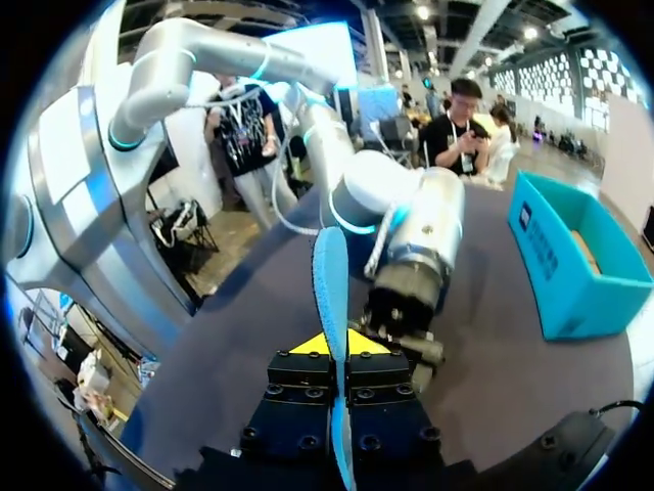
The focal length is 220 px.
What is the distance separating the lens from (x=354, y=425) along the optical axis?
53 millimetres

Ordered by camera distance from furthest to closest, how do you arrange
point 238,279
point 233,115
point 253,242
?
point 253,242 → point 233,115 → point 238,279

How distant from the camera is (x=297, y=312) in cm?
34.7

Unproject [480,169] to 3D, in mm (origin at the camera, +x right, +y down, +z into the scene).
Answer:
(887, -524, 1089)

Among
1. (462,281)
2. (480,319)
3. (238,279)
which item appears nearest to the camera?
(480,319)

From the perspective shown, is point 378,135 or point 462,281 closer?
point 462,281

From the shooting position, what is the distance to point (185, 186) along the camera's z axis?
7.257 ft

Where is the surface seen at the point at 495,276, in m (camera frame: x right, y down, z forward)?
(0.291, 0.048, 0.331)

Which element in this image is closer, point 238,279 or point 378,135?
point 238,279

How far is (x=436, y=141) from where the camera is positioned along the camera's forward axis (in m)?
1.20

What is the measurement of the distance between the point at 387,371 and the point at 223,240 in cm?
252.0

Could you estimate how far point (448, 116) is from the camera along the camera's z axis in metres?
1.08

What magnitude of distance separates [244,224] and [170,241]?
96.5 centimetres

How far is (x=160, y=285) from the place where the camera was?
0.53 meters

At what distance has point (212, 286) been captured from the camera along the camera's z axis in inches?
63.36

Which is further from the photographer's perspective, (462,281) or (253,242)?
(253,242)

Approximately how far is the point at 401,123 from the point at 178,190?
9.563ft

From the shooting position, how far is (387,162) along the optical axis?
30.5 cm

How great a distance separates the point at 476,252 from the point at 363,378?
0.42 meters

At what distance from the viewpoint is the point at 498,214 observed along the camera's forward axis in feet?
1.59

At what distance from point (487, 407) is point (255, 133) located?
69.08 inches

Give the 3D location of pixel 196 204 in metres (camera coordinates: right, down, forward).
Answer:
(-1.356, -0.445, 1.652)

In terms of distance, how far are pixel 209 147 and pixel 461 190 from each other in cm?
319.5
